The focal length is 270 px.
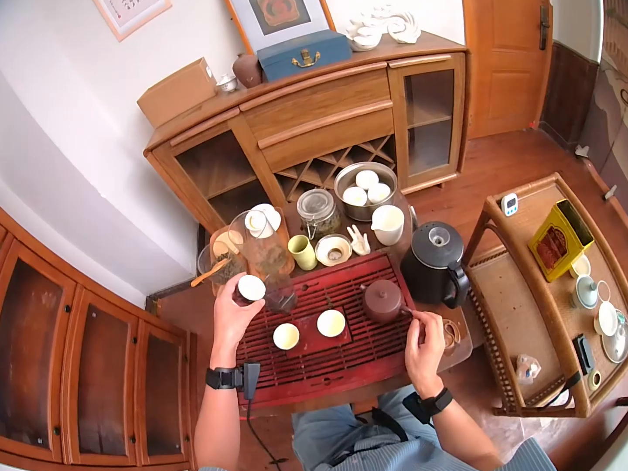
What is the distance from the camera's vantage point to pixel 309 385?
0.478m

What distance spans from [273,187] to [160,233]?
595mm

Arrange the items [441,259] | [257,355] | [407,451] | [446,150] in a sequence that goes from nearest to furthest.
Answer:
[407,451]
[441,259]
[257,355]
[446,150]

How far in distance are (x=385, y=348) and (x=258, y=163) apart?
875mm

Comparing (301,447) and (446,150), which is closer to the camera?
(301,447)

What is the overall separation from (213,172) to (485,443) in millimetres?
1406

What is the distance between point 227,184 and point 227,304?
892 millimetres

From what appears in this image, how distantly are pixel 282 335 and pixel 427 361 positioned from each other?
281 millimetres

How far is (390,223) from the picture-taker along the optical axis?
59.6cm

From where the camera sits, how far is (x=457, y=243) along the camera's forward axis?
461 mm

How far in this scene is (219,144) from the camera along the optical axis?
4.054 ft

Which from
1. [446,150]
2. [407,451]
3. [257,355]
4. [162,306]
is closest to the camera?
[407,451]

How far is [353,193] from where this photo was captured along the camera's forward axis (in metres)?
0.712

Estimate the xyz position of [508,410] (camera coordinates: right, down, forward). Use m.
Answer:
(0.727, 0.623, 0.629)

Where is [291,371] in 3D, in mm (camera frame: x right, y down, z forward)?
(-45, 278, 498)

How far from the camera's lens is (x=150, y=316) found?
3.412ft

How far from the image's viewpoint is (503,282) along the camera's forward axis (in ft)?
3.135

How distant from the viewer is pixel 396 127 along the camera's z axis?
107.0 cm

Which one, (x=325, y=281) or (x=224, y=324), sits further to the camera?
(x=325, y=281)

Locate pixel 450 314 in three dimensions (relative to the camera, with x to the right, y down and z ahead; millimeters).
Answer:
(306, 171, 522)

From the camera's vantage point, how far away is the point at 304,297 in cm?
58.9

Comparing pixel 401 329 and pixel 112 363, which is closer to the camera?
pixel 401 329

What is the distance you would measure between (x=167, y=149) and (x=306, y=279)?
76.5 centimetres
